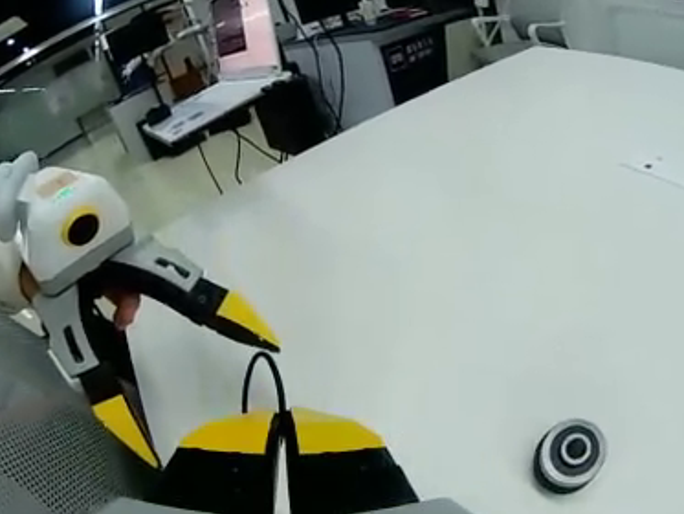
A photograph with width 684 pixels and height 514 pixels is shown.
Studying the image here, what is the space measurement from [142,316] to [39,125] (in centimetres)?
553.3

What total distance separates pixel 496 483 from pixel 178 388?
25.4cm

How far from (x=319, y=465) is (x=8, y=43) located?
19.150 ft

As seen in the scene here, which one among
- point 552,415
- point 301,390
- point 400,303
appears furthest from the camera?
point 400,303

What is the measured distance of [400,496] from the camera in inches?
2.55

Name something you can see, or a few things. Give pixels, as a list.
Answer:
- ring (257, 382)

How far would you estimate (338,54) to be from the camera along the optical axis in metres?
2.094

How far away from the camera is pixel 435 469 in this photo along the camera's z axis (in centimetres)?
20.4

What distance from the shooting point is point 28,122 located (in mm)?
3786

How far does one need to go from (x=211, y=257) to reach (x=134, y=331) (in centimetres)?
12.9

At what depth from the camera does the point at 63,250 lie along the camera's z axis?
0.581 feet

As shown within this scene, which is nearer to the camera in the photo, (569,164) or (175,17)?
(569,164)

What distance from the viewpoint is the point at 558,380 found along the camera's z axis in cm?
22.4

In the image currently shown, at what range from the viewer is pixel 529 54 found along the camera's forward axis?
0.852 m

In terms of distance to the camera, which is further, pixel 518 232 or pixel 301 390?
pixel 518 232

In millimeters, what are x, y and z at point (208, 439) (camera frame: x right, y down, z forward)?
(-30, 44, 81)

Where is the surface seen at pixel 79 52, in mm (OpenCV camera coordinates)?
(-3516, -2831, 3903)

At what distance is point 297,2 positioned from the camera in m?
2.223
